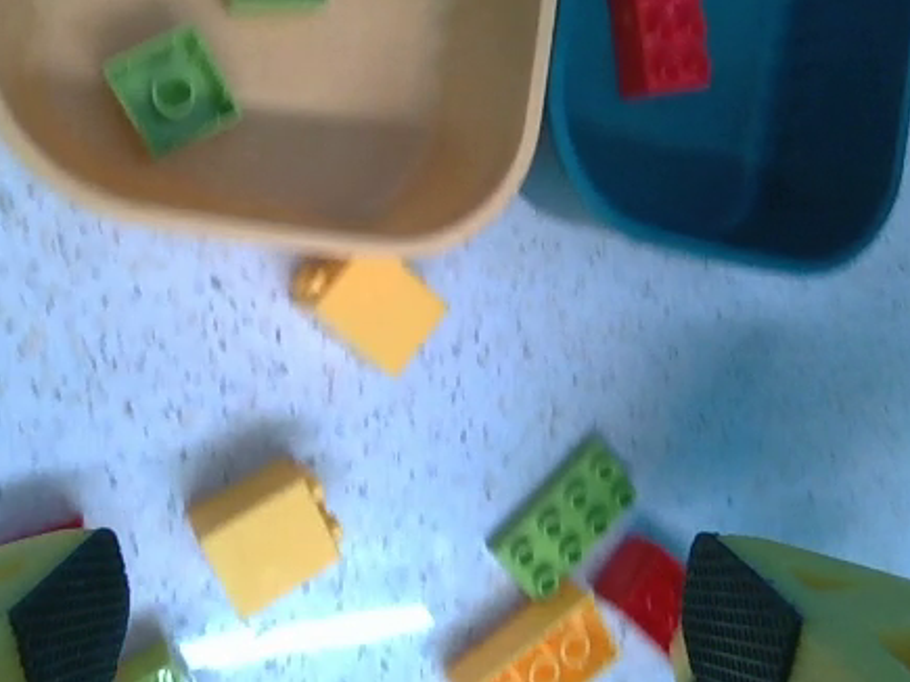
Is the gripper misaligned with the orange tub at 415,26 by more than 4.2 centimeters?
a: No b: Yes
a
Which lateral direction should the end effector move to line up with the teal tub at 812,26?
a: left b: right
b
